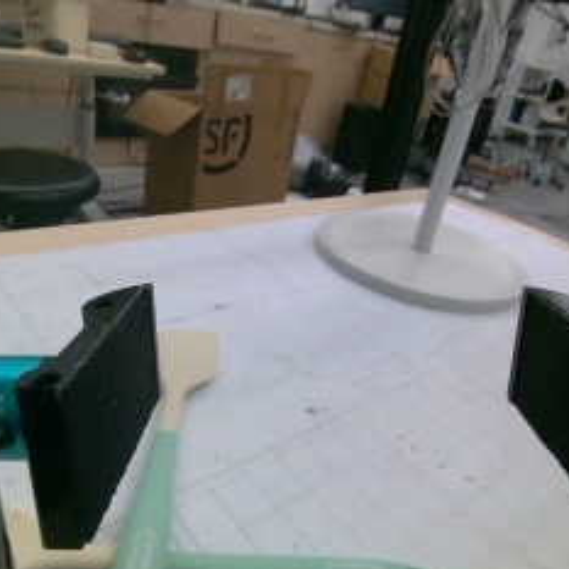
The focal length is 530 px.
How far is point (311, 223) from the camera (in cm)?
56.6
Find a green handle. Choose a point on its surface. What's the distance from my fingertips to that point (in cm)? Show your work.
Where the fingertips would meet: at (328, 327), depth ≈ 11.4 cm
Green handle: at (147, 523), depth ≈ 20.1 cm
Forward = object depth - fingertip depth = 20.1 - 11.4 = 8.7 cm
Right of the fingertips ≈ -6.1 cm
Down from the fingertips ≈ 8.1 cm
Distance = √(forward² + right² + down²) = √(8.7² + (-6.1)² + 8.1²) = 13.4 cm
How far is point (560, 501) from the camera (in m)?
0.27
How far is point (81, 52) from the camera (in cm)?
154.4
